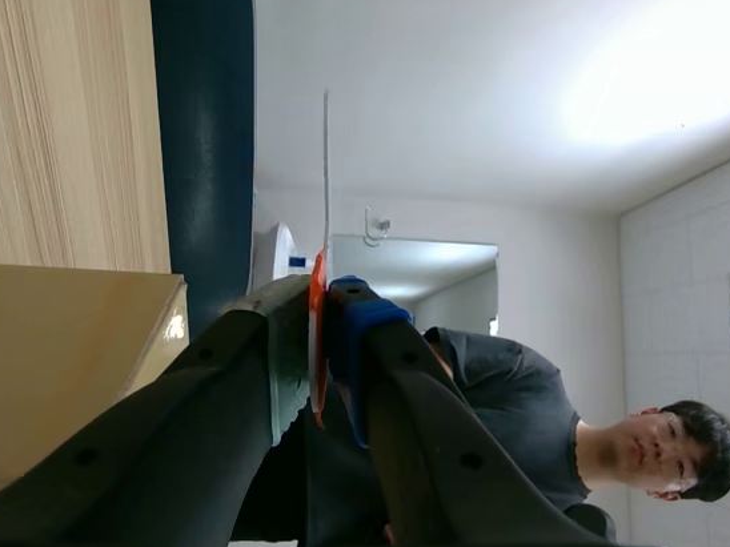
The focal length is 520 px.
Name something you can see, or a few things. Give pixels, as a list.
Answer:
- paddle [327,165]
- person [525,405]

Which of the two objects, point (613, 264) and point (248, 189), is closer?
point (248, 189)

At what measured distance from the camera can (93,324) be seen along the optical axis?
166 millimetres

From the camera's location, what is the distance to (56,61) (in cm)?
29.8

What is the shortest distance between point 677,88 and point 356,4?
108.5 centimetres

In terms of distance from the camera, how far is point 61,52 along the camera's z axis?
30.2cm

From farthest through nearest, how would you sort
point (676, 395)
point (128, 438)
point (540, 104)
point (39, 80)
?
point (676, 395) > point (540, 104) > point (39, 80) > point (128, 438)

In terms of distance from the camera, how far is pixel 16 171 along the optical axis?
0.860 ft

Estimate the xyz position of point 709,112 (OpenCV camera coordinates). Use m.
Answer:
(1.208, -0.566, 1.795)

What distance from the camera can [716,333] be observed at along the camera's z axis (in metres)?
2.164

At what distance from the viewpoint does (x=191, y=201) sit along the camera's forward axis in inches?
22.16

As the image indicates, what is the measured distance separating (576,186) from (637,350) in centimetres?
91.5

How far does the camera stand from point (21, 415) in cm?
13.3

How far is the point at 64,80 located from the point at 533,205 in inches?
105.65

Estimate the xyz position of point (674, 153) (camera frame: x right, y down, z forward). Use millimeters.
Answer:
(1273, -493, 2108)

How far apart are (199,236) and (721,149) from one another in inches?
88.43

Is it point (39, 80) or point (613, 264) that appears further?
point (613, 264)

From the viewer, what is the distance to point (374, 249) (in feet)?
9.166
